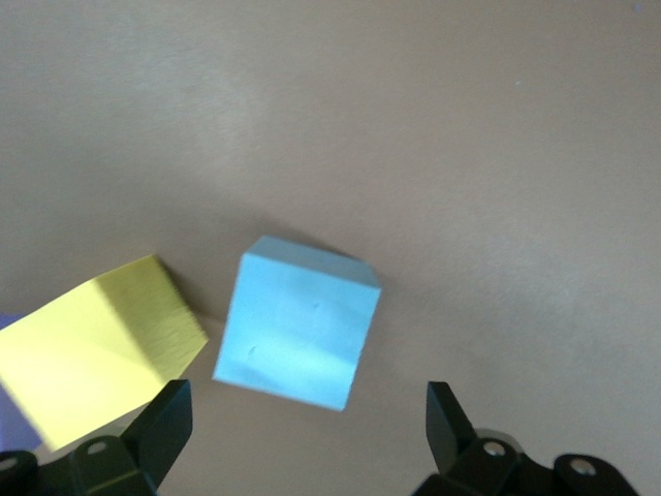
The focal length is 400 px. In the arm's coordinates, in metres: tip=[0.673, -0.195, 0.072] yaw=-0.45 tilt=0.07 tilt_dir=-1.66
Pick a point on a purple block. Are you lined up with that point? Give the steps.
Purple block: pixel (17, 433)
Where the gripper would land: (310, 384)
Gap right in the image ≈ -0.144 m
Gap up in the image ≈ -0.028 m
Image right, in the arm's axes = (cos(yaw), sin(yaw)) = (cos(-0.45), sin(-0.45)) = (0.900, -0.435)
Image up, in the arm's axes = (-sin(yaw), cos(yaw)) = (0.435, 0.900)
Move = gap right × image right + gap up × image up = -0.144 × (0.900, -0.435) + (-0.028) × (0.435, 0.900) = (-0.142, 0.037) m
Goal = tip + move = (0.673, -0.195) + (-0.142, 0.037) = (0.531, -0.158) m
Length of the move = √((-0.142)² + 0.037²) = 0.147 m
Lined up (within 0.02 m)? 0.147 ≥ 0.02, so no
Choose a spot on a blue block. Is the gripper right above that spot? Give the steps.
Blue block: pixel (304, 300)
Where the gripper would land: (310, 384)
Gap right in the image ≈ -0.001 m
Gap up in the image ≈ 0.039 m
Image right, in the arm's axes = (cos(yaw), sin(yaw)) = (cos(-0.45), sin(-0.45)) = (0.900, -0.435)
Image up, in the arm's axes = (-sin(yaw), cos(yaw)) = (0.435, 0.900)
Move = gap right × image right + gap up × image up = -0.001 × (0.900, -0.435) + 0.039 × (0.435, 0.900) = (0.016, 0.036) m
Goal = tip + move = (0.673, -0.195) + (0.016, 0.036) = (0.689, -0.159) m
Length of the move = √(0.016² + 0.036²) = 0.039 m
Lined up (within 0.02 m)? 0.039 ≥ 0.02, so no
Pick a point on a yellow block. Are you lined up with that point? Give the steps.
Yellow block: pixel (97, 351)
Where the gripper would land: (310, 384)
Gap right in the image ≈ -0.092 m
Gap up in the image ≈ 0.019 m
Image right, in the arm's axes = (cos(yaw), sin(yaw)) = (cos(-0.45), sin(-0.45)) = (0.900, -0.435)
Image up, in the arm's axes = (-sin(yaw), cos(yaw)) = (0.435, 0.900)
Move = gap right × image right + gap up × image up = -0.092 × (0.900, -0.435) + 0.019 × (0.435, 0.900) = (-0.075, 0.057) m
Goal = tip + move = (0.673, -0.195) + (-0.075, 0.057) = (0.598, -0.138) m
Length of the move = √((-0.075)² + 0.057²) = 0.094 m
Lined up (within 0.02 m)? 0.094 ≥ 0.02, so no
